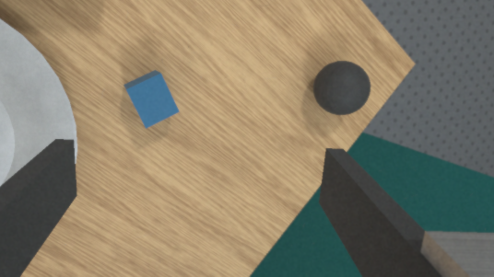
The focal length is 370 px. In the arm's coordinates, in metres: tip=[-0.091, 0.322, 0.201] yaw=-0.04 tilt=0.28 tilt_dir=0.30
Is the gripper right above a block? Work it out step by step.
Block: at (151, 98)
Going straight down, the gripper lands at: (148, 103)
Gap right in the picture ≈ 0.002 m
Gap up in the picture ≈ 0.005 m
Picture right, in the arm's axes = (cos(yaw), sin(yaw)) = (cos(-0.04), sin(-0.04)) = (0.999, -0.040)
Picture up, in the arm's axes = (-sin(yaw), cos(yaw)) = (0.040, 0.999)
Move = gap right · picture right + gap up · picture up = 0.002 · (0.999, -0.040) + 0.005 · (0.040, 0.999) = (0.002, 0.005) m
Goal = tip + move = (-0.091, 0.322) + (0.002, 0.005) = (-0.089, 0.327) m
Distance to move = √(0.002² + 0.005²) = 0.005 m
Lined up (within 0.02 m)? 0.005 < 0.02, so yes
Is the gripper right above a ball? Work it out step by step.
Ball: at (342, 87)
Going straight down, the gripper lands at: (148, 103)
Gap right in the picture ≈ 0.178 m
Gap up in the picture ≈ 0.017 m
Picture right, in the arm's axes = (cos(yaw), sin(yaw)) = (cos(-0.04), sin(-0.04)) = (0.999, -0.040)
Picture up, in the arm's axes = (-sin(yaw), cos(yaw)) = (0.040, 0.999)
Move = gap right · picture right + gap up · picture up = 0.178 · (0.999, -0.040) + 0.017 · (0.040, 0.999) = (0.179, 0.010) m
Goal = tip + move = (-0.091, 0.322) + (0.179, 0.010) = (0.088, 0.332) m
Distance to move = √(0.179² + 0.010²) = 0.179 m
Lined up (within 0.02 m)? 0.179 ≥ 0.02, so no
